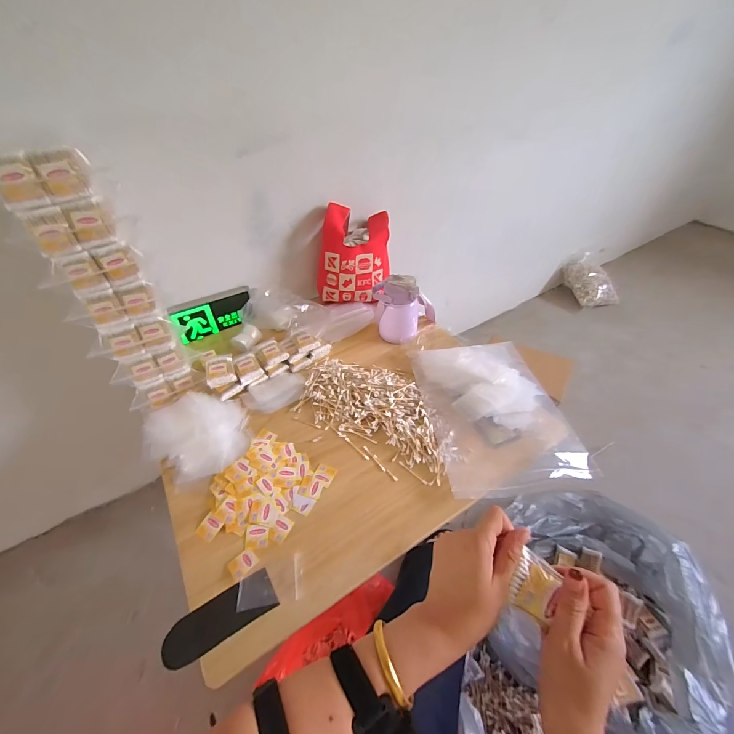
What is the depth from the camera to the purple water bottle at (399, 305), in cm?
91.9
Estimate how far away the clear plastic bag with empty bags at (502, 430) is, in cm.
76.3
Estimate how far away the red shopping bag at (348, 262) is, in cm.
101.2
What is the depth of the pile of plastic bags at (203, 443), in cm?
72.1
